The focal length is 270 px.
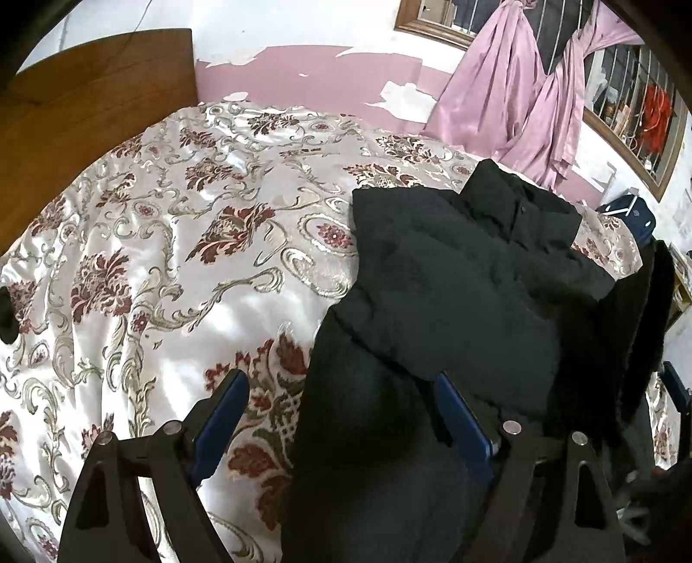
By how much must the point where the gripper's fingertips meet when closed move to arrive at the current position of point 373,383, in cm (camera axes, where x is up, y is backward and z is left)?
(-1.7, -3.4, -2.1)

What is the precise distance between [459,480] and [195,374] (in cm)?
20.3

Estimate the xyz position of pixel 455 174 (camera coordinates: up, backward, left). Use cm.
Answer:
(37.3, -66.6, -33.3)

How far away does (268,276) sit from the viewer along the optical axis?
0.226 meters

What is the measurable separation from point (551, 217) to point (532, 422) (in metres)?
0.334

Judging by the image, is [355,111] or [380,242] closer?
[380,242]

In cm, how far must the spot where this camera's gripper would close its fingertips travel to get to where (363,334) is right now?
5.3

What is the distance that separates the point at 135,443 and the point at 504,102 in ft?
4.060

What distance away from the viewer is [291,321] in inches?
7.92

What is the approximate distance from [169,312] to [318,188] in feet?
0.852

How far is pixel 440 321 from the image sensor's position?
181 millimetres

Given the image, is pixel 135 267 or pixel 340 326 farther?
pixel 135 267

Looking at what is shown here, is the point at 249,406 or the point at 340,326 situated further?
the point at 340,326

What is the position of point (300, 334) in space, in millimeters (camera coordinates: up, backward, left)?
(-24, -198, 31)

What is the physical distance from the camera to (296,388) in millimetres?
176

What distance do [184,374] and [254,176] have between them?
462mm

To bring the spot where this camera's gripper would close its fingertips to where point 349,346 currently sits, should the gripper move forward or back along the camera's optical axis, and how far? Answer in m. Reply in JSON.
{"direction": "forward", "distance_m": 0.048}

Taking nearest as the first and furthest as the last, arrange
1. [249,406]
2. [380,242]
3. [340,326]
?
[249,406] < [340,326] < [380,242]

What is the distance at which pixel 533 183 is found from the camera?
32.21 inches

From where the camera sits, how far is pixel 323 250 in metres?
0.272

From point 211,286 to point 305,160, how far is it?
30.1 cm

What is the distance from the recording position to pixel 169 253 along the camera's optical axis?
36.4 centimetres

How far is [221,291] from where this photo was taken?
0.231 meters

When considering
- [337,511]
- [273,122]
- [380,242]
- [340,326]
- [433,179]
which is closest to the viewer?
[337,511]

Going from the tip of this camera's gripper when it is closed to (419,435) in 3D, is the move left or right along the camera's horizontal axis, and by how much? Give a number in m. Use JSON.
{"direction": "right", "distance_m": 0.049}

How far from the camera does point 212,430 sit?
7.3 centimetres

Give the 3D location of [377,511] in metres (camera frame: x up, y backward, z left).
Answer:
(-0.120, -0.118, -0.021)
